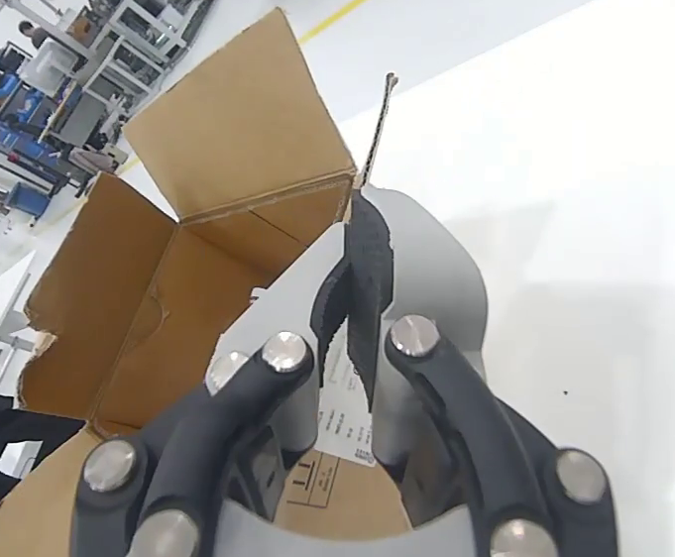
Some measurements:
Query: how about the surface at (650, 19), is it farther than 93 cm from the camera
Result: no
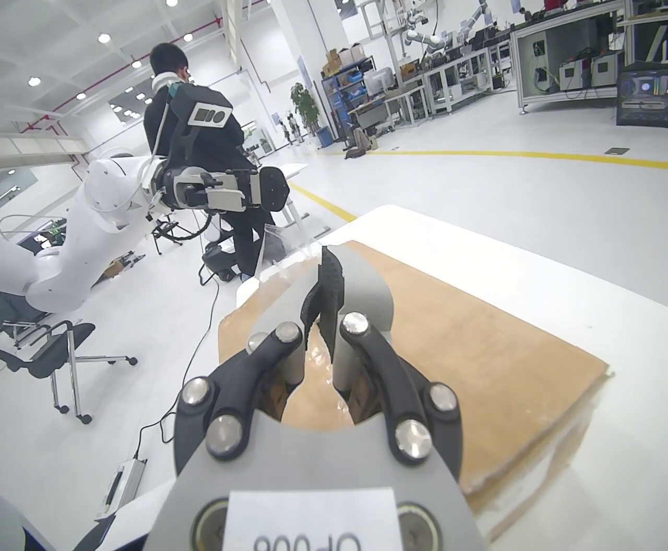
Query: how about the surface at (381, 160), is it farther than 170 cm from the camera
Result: yes
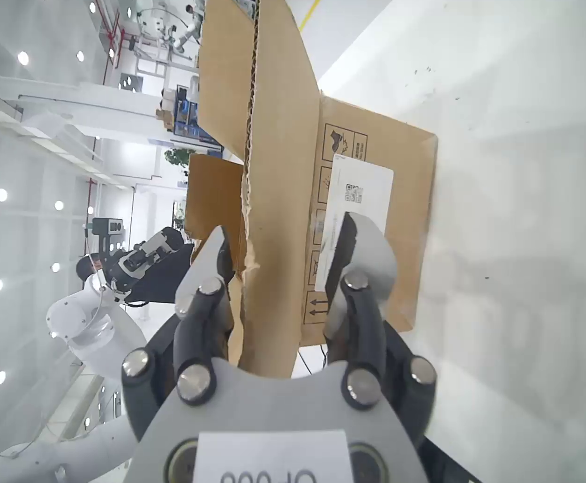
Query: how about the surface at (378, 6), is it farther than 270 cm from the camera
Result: no
